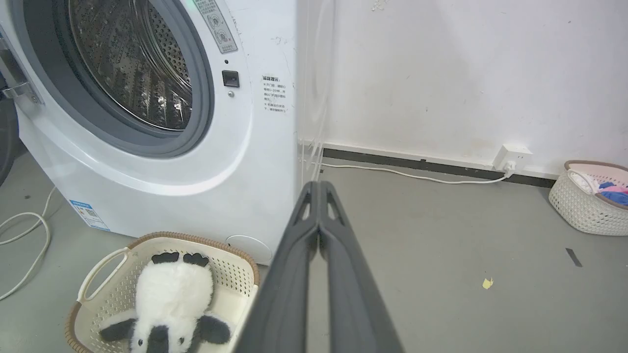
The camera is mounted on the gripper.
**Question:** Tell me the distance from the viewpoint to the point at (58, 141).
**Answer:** Approximately 463 millimetres

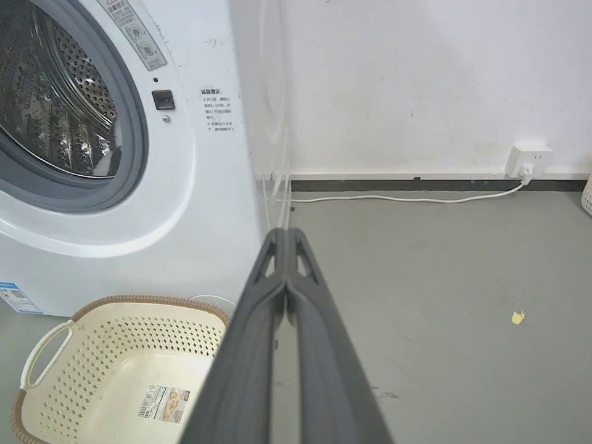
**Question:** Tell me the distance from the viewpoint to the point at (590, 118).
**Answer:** Approximately 823 millimetres

